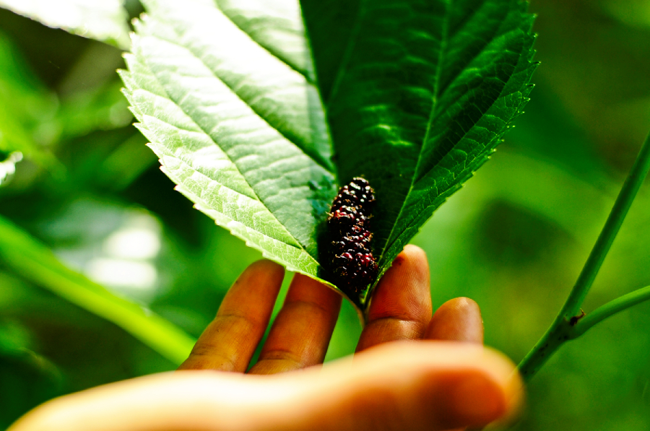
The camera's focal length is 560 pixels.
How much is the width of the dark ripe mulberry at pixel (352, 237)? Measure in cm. 1.0 centimetres
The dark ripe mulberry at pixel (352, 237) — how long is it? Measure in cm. 2.7 centimetres
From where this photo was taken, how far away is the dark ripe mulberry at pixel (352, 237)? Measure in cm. 13.2 centimetres
